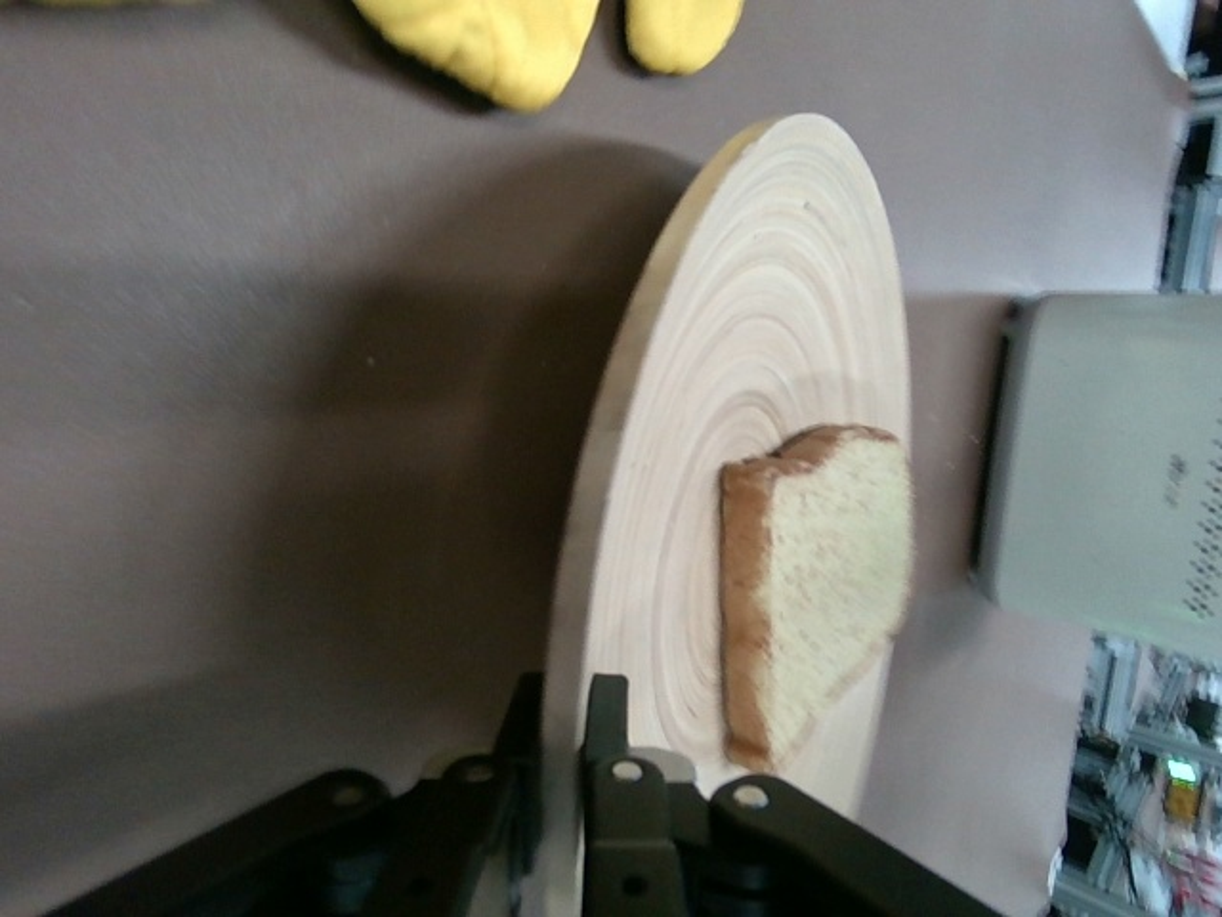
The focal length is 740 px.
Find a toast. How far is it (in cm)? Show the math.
Position in the image: (823, 574)
Endpoints: (815, 426), (815, 721)
Span in the image = 721 - 426 = 295 px
Physical span ≈ 11.6 cm
Depth = focal length · physical span / span in the image = 740 · 11.6 / 295 = 29.1 cm
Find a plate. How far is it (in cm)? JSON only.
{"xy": [762, 285], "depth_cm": 23.9}
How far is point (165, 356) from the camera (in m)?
0.14
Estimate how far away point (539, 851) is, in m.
0.13
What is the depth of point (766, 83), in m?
0.28
